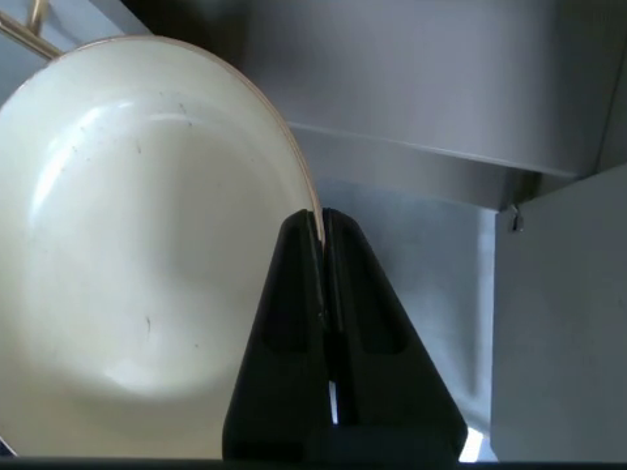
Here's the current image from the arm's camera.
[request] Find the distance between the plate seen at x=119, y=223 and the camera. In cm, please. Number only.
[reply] 16.8
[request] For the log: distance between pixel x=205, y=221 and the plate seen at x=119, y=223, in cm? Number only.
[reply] 3.8
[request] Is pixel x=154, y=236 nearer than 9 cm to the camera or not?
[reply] No.
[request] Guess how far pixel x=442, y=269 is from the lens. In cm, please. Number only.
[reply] 84.3
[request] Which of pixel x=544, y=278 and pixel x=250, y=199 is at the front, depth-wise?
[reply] pixel x=250, y=199
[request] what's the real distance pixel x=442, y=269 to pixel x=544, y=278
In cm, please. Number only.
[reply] 34.5
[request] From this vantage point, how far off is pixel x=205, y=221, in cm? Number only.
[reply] 16.0
